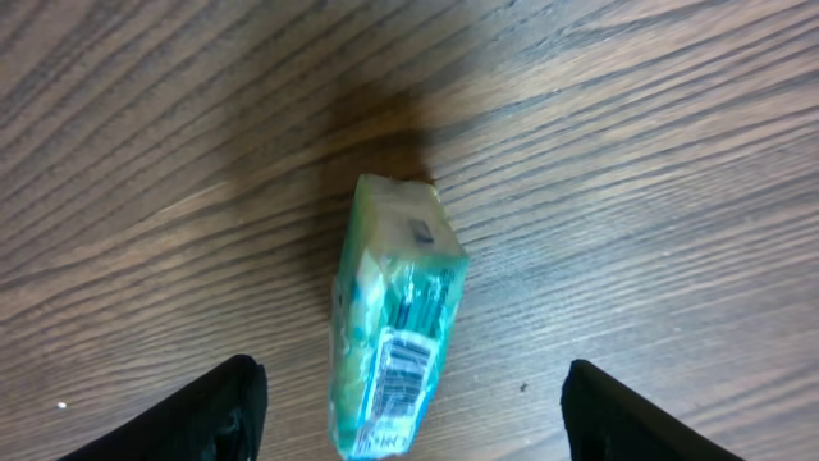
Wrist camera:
Lining up with the mint-green packet located at (405, 260) — what's the left/right and up/down move for the gripper?
Answer: left 0.0 inches, up 1.0 inches
Find the distance between the mint-green packet located at (405, 260) and the camera.
Answer: 3.7 inches
How far forward of the tool tip is the white barcode label located at (407, 350), along the tool axis?
Answer: 0.4 inches
